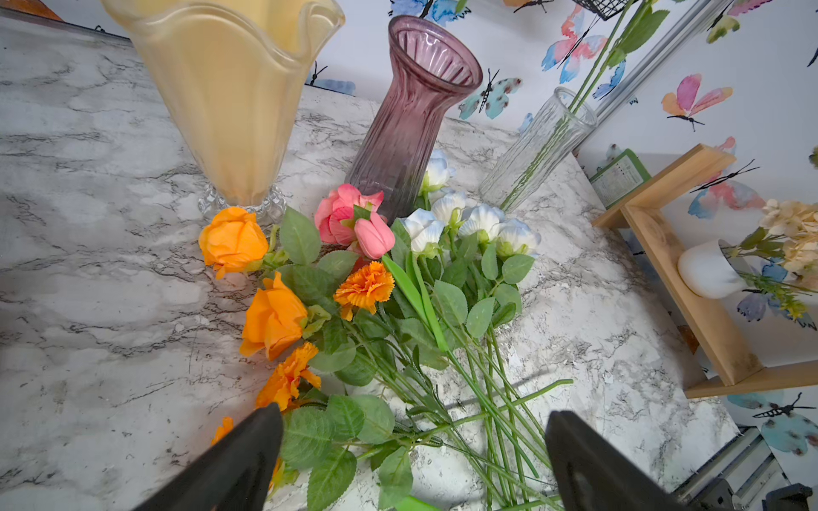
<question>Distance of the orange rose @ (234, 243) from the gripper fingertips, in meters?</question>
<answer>0.263 m</answer>
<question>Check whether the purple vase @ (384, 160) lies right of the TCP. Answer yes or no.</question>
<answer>no</answer>
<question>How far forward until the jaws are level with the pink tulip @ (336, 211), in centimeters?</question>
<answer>25.3 cm</answer>
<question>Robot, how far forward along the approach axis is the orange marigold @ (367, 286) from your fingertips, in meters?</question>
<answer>0.176 m</answer>
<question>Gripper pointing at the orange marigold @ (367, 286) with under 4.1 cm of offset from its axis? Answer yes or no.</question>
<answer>no</answer>
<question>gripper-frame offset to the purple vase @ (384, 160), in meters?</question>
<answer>left: 0.032 m, then up: 0.034 m, then forward: 0.285 m</answer>
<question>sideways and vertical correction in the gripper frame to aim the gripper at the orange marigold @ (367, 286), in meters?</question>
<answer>left: 0.044 m, then down: 0.059 m</answer>
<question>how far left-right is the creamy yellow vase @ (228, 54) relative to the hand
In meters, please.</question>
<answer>left: 0.107 m</answer>
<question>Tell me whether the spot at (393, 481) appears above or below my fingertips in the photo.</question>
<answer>below</answer>
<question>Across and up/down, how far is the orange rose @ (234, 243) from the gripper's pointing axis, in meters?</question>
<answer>left: 0.175 m, then down: 0.025 m</answer>
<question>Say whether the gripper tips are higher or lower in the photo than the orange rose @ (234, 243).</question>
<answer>lower</answer>
